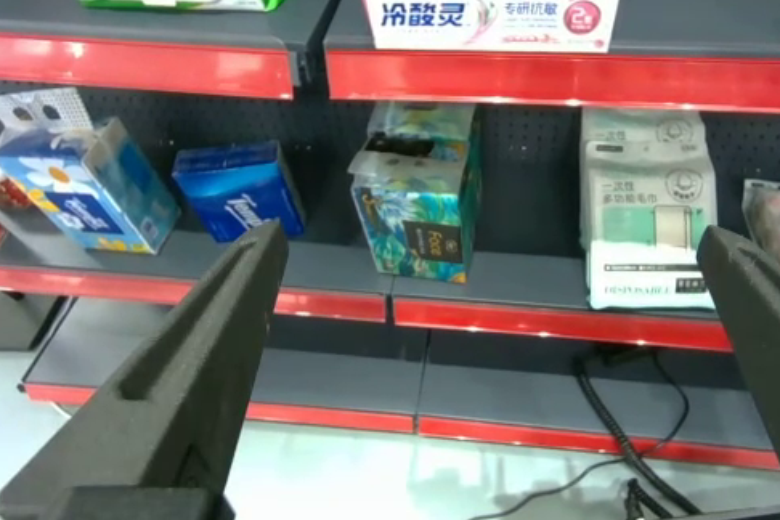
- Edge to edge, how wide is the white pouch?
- 16.5 centimeters
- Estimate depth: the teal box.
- 62.3 centimeters
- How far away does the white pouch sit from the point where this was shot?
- 72.4 centimeters
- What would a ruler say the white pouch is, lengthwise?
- 23.9 centimeters
